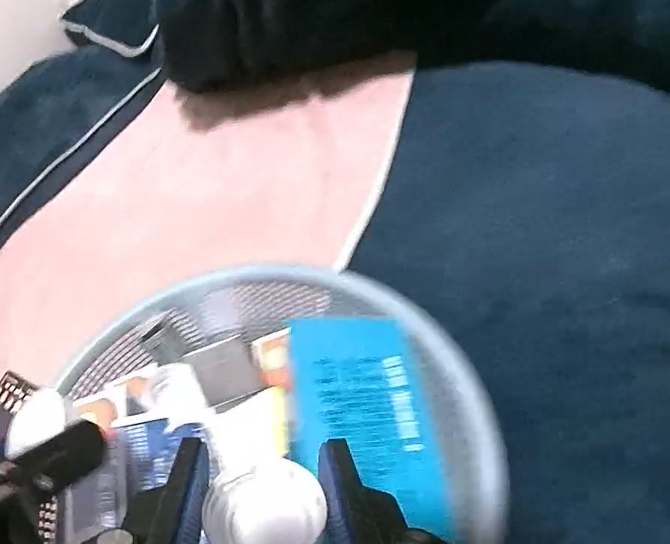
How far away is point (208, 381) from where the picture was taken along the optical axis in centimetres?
18.9

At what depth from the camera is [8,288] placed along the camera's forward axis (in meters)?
0.438

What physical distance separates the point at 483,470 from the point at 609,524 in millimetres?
101

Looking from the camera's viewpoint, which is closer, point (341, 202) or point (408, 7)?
point (341, 202)

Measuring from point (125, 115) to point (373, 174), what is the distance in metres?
0.468

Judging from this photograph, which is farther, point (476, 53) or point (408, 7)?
point (476, 53)

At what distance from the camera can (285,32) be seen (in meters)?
0.449

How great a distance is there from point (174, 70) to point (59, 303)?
29.7 centimetres

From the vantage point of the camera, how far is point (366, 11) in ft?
1.441

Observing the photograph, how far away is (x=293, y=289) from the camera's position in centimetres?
25.2

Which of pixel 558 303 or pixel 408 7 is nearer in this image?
pixel 558 303

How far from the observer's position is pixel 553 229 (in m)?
0.324

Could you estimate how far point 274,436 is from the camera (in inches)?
7.10

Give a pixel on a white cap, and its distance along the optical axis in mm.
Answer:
(268,516), 98 mm

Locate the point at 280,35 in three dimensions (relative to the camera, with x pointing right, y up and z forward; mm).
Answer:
(-48, 258, 453)

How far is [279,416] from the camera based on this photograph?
18.6 centimetres

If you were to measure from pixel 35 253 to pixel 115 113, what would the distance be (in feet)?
0.968

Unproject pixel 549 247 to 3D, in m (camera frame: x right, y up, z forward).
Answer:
(0.157, 0.023, 0.314)
